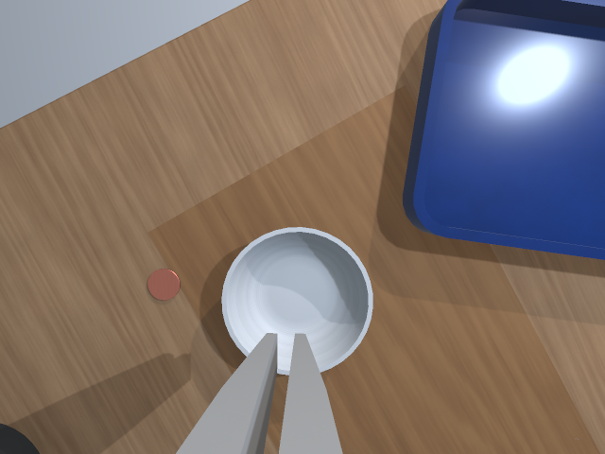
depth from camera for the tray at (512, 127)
9.5 in
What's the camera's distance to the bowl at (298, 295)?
9.8 in
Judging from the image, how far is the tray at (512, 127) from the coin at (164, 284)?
10.5 in
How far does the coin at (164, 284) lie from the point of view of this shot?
9.9 in
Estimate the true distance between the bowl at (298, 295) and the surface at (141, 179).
5.4 in
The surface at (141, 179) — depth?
9.7 in
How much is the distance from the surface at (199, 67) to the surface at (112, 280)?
6.4 in
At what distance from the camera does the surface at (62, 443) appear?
10.3 in
